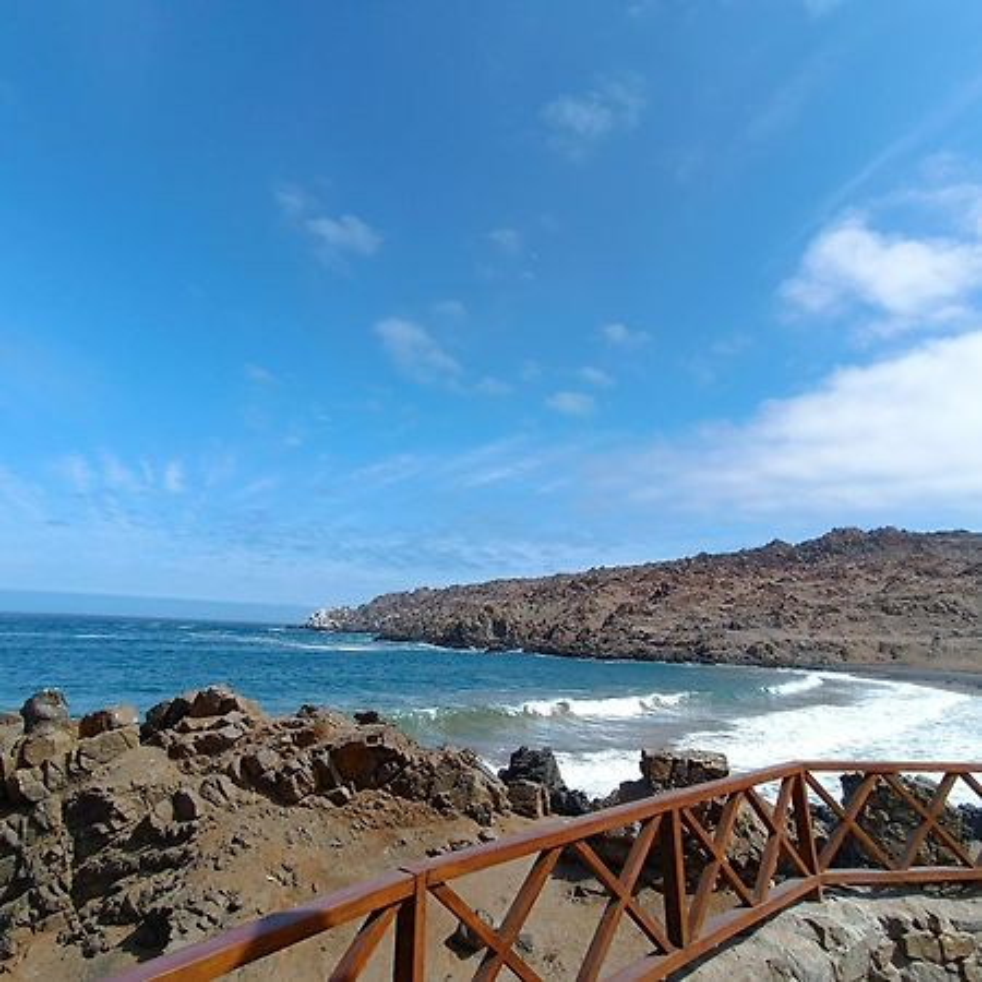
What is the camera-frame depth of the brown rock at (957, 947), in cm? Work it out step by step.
Edge pixels: (940, 949), (981, 943)
True size across the line of sight ≈ 36.1 cm
Size in pixels = √((981 - 940)² + (949 - 943)²) = 41 px
Focal length ≈ 770 px
Depth = focal length · true size / size in pixels = 770 · 36.1 / 41 = 678.0 cm
